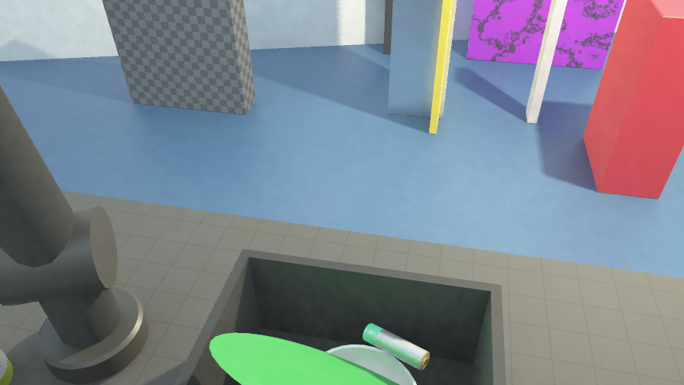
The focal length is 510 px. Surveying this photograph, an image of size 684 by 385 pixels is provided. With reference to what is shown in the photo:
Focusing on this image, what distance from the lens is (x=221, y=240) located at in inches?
28.25

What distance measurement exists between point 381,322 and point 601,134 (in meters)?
2.027

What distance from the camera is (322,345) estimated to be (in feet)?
1.889

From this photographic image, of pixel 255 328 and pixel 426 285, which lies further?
pixel 255 328

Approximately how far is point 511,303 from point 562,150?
200.3 cm

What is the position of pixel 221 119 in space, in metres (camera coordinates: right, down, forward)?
(-0.630, -0.382, 2.692)

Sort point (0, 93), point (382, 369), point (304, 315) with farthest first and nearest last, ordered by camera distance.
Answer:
point (304, 315) → point (382, 369) → point (0, 93)

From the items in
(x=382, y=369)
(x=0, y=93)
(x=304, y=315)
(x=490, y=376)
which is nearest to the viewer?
(x=0, y=93)

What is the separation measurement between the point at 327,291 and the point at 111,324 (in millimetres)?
236

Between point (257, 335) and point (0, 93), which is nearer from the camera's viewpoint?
point (0, 93)

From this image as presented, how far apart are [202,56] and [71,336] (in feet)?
7.330

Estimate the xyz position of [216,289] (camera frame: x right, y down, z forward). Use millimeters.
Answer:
(-158, 123, 646)

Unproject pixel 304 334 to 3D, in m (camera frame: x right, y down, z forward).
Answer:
(-0.043, 0.163, 0.586)

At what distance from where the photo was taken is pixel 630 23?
6.640 feet

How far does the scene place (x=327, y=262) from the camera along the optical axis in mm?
515

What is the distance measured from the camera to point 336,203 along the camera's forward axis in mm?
2133

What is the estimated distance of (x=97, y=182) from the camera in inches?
89.40

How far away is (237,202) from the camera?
84.68 inches

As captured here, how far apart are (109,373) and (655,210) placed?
2.148 m

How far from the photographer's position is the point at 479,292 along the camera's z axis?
488 mm

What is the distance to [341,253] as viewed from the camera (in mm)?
694

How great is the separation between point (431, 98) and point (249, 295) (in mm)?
2212

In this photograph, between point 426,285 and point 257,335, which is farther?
point 426,285
